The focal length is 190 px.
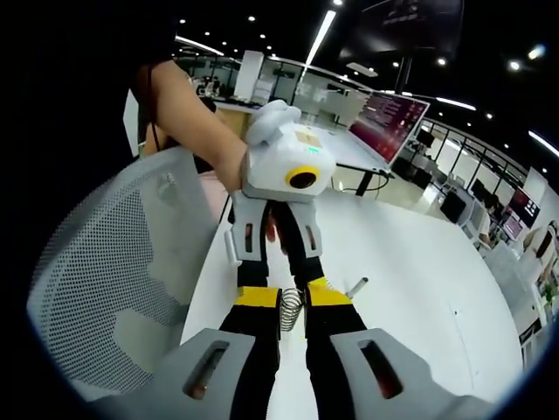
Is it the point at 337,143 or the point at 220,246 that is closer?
the point at 220,246

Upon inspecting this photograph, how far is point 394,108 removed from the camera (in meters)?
0.47

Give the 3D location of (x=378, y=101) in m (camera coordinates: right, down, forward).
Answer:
(0.345, -0.403, 0.558)

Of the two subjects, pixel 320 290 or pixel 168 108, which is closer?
pixel 320 290

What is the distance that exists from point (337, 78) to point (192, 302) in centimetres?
623.6

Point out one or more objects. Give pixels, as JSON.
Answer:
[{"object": "grey mesh chair", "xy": [114, 263]}]

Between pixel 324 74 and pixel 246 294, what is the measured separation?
20.299 feet

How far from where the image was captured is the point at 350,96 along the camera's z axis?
4.84 meters

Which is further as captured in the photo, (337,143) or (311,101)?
(311,101)

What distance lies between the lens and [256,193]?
162mm

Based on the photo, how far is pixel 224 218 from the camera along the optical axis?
37.4 cm

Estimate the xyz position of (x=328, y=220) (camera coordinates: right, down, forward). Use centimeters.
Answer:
(10.6, 3.5, 46.7)

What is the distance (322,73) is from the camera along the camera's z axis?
14.872 feet

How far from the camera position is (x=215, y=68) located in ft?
13.29

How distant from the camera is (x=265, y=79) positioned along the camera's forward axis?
4.73 metres

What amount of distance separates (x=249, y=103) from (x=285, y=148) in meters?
2.17

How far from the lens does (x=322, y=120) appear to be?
5.30 m

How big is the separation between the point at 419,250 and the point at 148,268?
66.2cm
